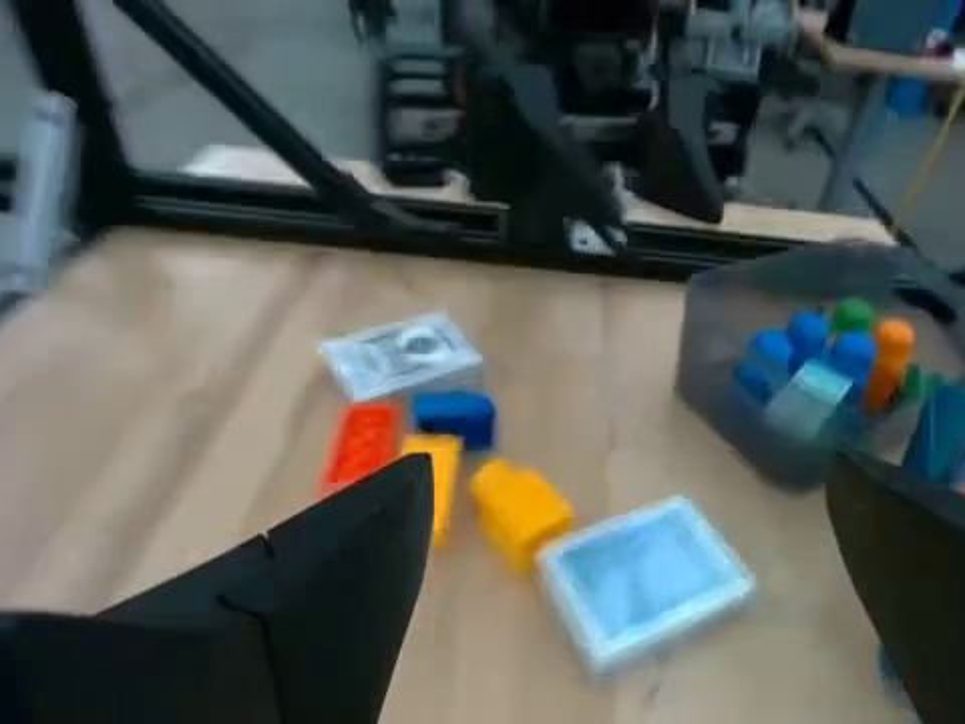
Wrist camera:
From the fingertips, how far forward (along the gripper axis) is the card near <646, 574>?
168 mm.
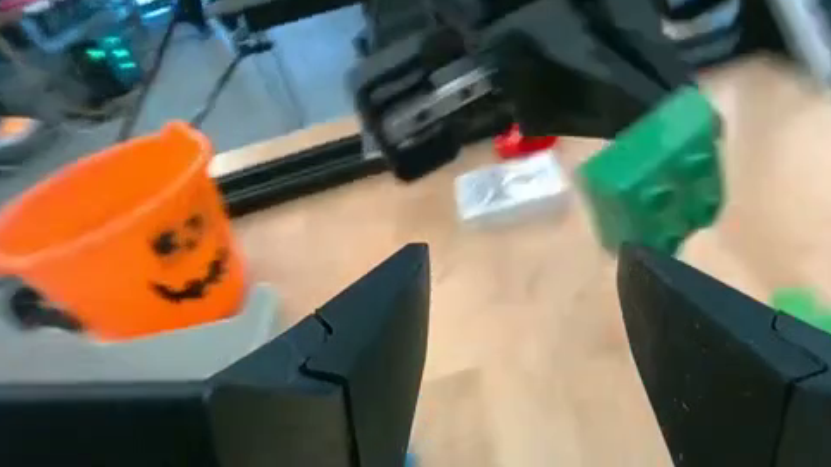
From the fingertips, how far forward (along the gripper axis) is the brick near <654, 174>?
44 mm.
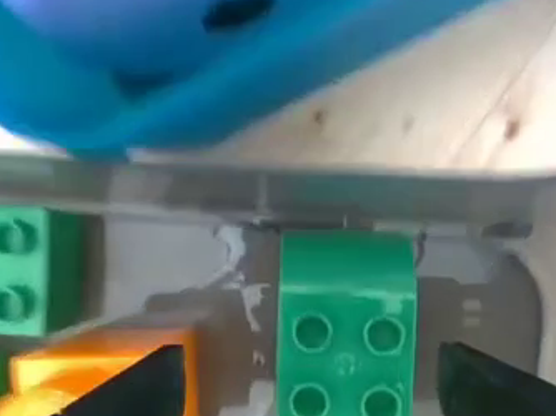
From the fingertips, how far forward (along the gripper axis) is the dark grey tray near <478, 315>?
32 mm.
